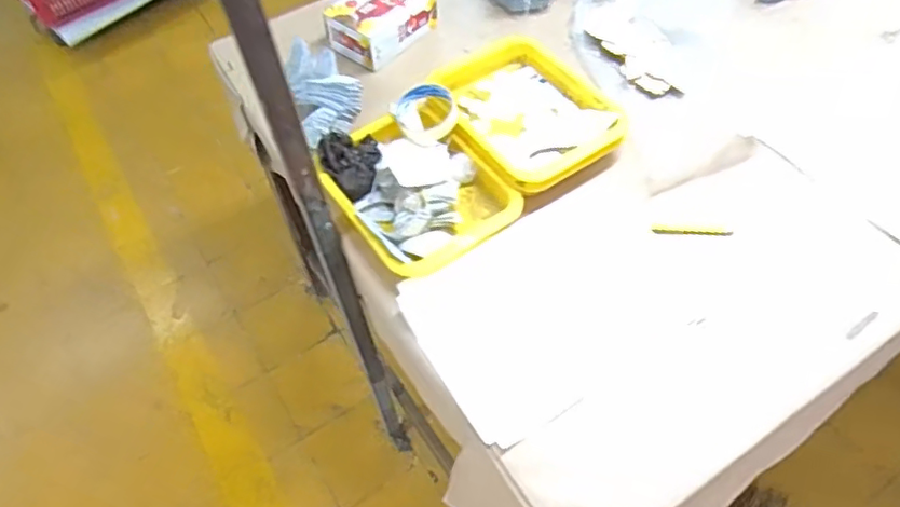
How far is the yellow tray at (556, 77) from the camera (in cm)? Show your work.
Endpoints: (492, 42), (574, 173)
Actual size ~ 22.0 cm
Size in pixels = sqrt((574 - 492)**2 + (173 - 42)**2) = 155 px
Focal length ~ 640 px
Distance from the camera = focal length * actual size / size in pixels = 640 * 22.0 / 155 = 90.8 cm
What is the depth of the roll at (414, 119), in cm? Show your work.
Endpoints: (400, 129), (454, 98)
Actual size ~ 8.7 cm
Size in pixels = sqrt((454 - 400)**2 + (129 - 98)**2) = 62 px
Distance from the camera = focal length * actual size / size in pixels = 640 * 8.7 / 62 = 89.8 cm
